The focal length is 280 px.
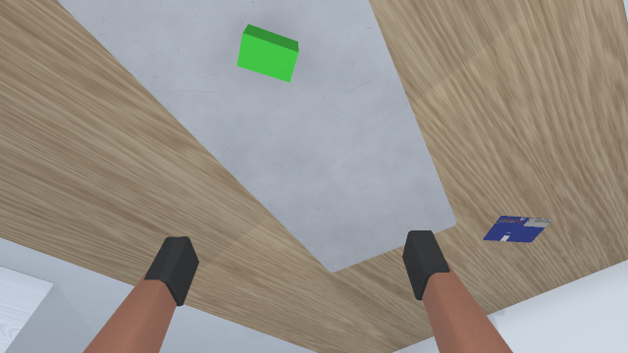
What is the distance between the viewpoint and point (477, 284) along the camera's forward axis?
20.75 inches

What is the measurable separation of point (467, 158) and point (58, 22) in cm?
42.4

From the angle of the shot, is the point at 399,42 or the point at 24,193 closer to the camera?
the point at 399,42

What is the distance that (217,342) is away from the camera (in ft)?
6.45

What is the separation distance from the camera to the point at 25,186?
13.02 inches

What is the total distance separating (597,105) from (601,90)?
1.8 cm

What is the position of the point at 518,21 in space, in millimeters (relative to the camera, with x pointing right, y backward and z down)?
(182, -253, -139)

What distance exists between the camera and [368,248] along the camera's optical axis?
0.44m

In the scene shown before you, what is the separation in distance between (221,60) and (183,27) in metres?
0.04

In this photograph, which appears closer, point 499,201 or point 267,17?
point 267,17

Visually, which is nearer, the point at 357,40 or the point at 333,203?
the point at 357,40

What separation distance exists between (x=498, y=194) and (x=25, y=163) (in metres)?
0.57

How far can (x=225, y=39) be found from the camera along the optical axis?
24.6 centimetres

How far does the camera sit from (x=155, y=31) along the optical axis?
0.785 ft

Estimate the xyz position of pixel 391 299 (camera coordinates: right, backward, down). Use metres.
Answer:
(0.147, -0.541, 0.235)

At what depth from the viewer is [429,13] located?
24.5 centimetres

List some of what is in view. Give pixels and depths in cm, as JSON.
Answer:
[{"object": "card", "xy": [516, 228], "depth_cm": 43.1}, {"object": "block", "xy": [268, 53], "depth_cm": 22.2}]

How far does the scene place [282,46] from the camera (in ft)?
0.72
